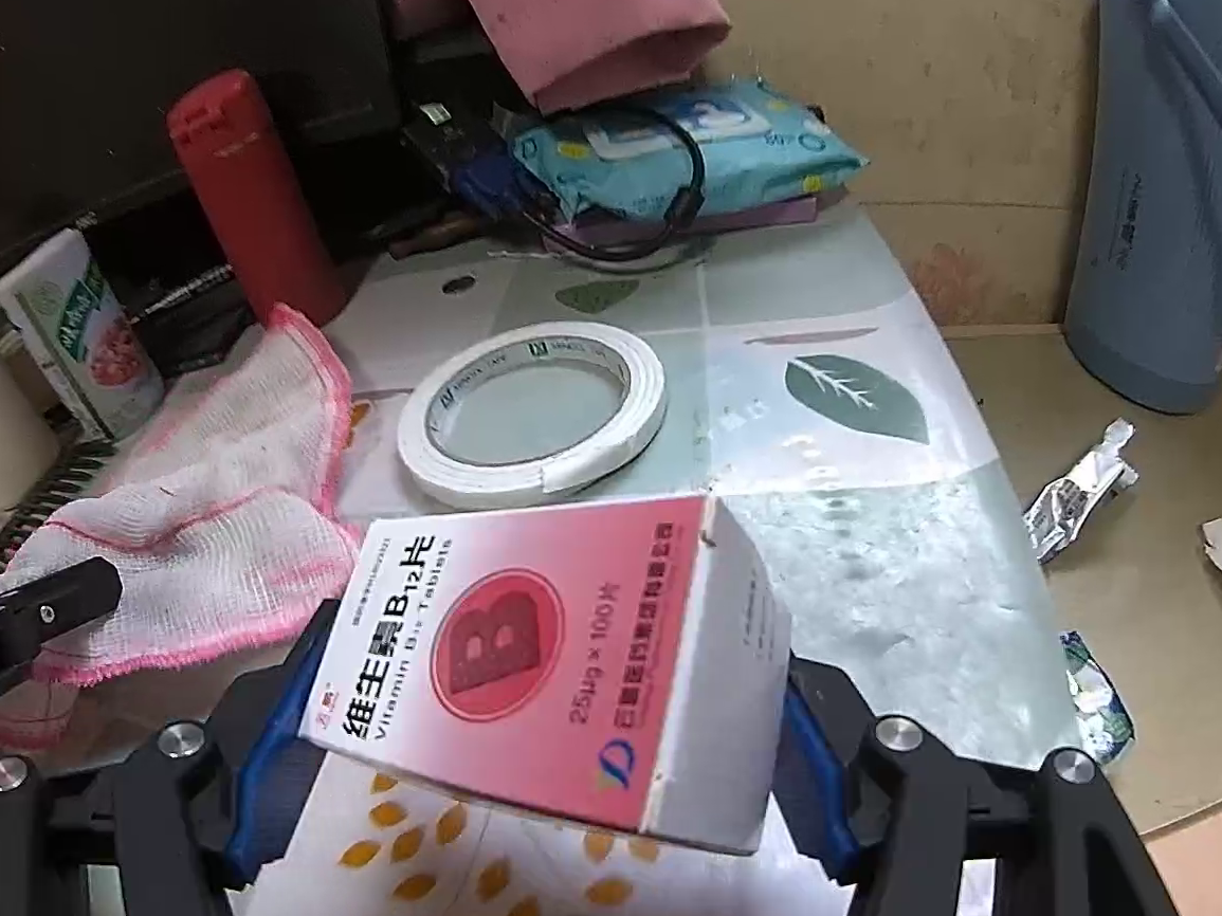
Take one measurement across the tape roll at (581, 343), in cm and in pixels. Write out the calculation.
Real size ~ 10.0 cm
Edge pixels: (409, 472), (656, 356)
Apparent size = sqrt((656 - 409)**2 + (472 - 356)**2) = 273 px
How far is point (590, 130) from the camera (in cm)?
32.2
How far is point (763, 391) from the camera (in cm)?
22.7
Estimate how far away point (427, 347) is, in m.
0.31
